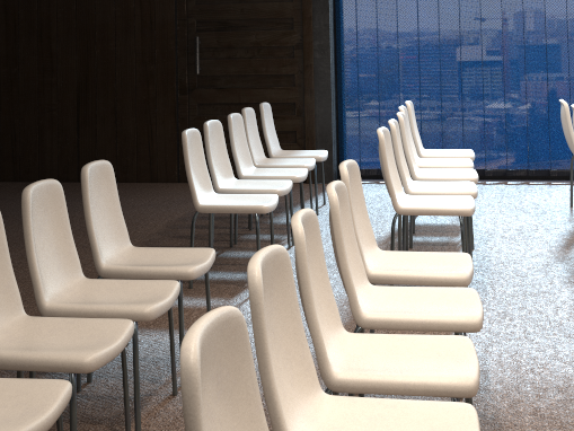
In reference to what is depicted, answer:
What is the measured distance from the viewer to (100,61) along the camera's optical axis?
10.1m

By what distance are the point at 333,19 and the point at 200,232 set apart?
3295 millimetres

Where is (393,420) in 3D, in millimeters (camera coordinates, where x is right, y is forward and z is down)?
(271, 2727, 508)

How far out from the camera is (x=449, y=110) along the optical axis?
32.2 ft

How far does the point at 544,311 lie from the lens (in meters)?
5.38

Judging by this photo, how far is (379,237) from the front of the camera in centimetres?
733

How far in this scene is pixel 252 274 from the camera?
2.47 meters

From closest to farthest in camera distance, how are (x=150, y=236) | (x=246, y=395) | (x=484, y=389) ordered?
(x=246, y=395), (x=484, y=389), (x=150, y=236)

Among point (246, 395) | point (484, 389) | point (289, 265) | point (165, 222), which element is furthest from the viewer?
point (165, 222)

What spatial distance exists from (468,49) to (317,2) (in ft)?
5.12

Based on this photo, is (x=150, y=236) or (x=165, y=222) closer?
(x=150, y=236)

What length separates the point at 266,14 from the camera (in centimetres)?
977

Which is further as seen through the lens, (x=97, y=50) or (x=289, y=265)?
(x=97, y=50)

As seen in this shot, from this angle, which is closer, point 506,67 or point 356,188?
point 356,188

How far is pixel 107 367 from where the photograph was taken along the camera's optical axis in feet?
15.3

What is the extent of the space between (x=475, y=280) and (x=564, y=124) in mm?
2449

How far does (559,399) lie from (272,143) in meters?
4.73

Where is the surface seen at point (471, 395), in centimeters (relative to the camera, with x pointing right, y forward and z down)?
(52, 296, 49)

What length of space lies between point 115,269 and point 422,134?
596cm

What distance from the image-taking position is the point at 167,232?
7649 mm

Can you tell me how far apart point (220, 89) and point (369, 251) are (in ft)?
18.8

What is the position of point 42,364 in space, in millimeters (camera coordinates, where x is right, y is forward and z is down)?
(-758, 3237, 448)

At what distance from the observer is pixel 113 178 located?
474 cm
